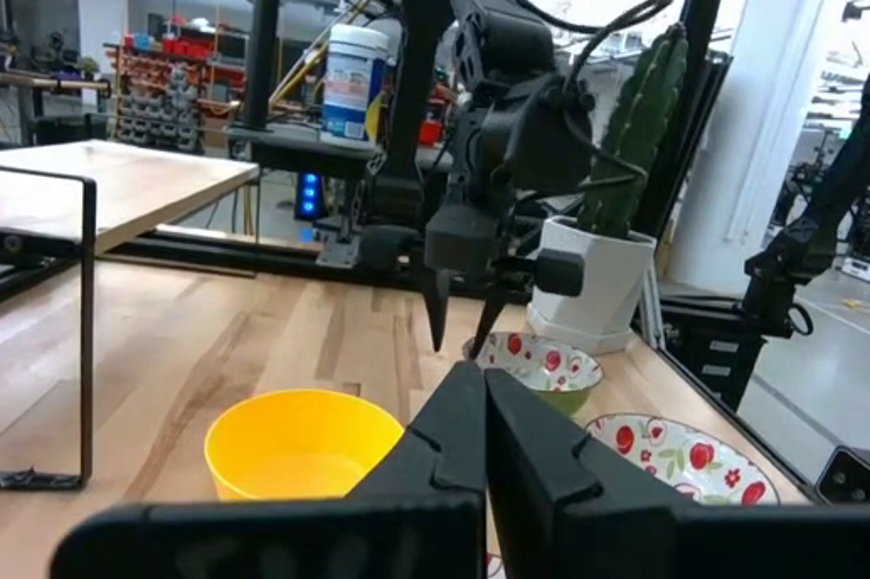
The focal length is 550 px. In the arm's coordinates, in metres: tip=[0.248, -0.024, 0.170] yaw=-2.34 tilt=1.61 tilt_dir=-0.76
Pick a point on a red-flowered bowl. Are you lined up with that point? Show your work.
Red-flowered bowl: pixel (705, 468)
Spot straight below the gripper: below the image
Error right in the image ≈ 0.203 m
Error up in the image ≈ 0.229 m
Image right, in the arm's axes = (cos(yaw), sin(yaw)) = (cos(-2.34), sin(-2.34)) = (-0.696, -0.718)
Image up, in the arm's axes = (-sin(yaw), cos(yaw)) = (0.718, -0.696)
Move = error right × image right + error up × image up = 0.203 × (-0.696, -0.718) + 0.229 × (0.718, -0.696) = (0.023, -0.305) m
Target = tip + move = (0.248, -0.024) + (0.023, -0.305) = (0.271, -0.329) m
Distance to move = √(0.023² + (-0.305)²) = 0.306 m
Lined up (within 0.02 m)? 0.306 ≥ 0.02, so no
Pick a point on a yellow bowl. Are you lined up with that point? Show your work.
Yellow bowl: pixel (297, 441)
Spot straight below the gripper: below the image
Error right in the image ≈ -0.088 m
Error up in the image ≈ 0.252 m
Image right, in the arm's axes = (cos(yaw), sin(yaw)) = (cos(-2.34), sin(-2.34)) = (-0.696, -0.718)
Image up, in the arm's axes = (-sin(yaw), cos(yaw)) = (0.718, -0.696)
Move = error right × image right + error up × image up = -0.088 × (-0.696, -0.718) + 0.252 × (0.718, -0.696) = (0.242, -0.112) m
Target = tip + move = (0.248, -0.024) + (0.242, -0.112) = (0.490, -0.136) m
Distance to move = √(0.242² + (-0.112)²) = 0.267 m
Lined up (within 0.02 m)? 0.267 ≥ 0.02, so no
